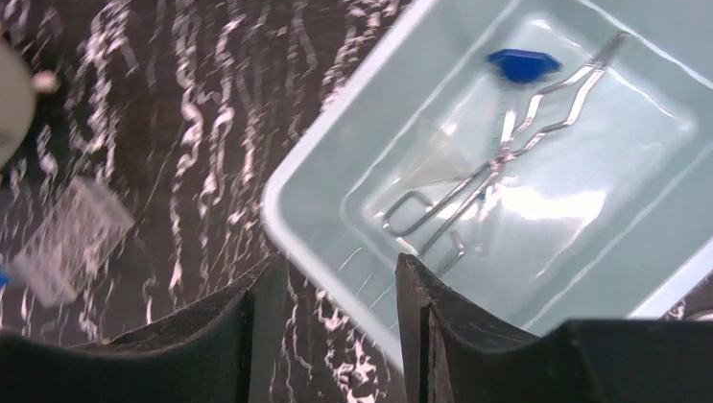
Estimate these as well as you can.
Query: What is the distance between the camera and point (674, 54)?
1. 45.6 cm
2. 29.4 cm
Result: 2
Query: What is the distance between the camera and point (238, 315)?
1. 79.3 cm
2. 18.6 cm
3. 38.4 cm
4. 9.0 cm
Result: 4
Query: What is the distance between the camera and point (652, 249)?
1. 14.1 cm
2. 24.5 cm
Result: 2
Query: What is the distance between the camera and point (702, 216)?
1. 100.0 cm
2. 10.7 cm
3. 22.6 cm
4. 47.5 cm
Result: 3
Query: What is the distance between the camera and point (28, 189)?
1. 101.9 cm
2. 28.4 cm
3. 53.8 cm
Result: 3
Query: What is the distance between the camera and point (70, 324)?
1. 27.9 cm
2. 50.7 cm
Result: 2
